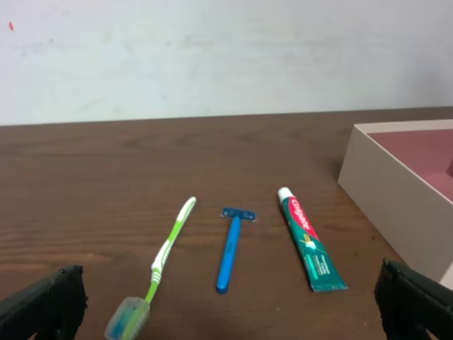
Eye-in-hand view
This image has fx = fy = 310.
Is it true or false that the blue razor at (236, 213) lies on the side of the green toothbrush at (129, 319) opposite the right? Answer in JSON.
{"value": "false"}

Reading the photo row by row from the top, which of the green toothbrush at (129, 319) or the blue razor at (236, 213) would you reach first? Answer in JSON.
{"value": "the blue razor"}

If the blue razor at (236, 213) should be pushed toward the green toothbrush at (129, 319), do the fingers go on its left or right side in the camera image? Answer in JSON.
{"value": "right"}

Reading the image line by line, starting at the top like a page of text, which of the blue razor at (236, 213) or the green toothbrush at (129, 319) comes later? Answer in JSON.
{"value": "the green toothbrush"}

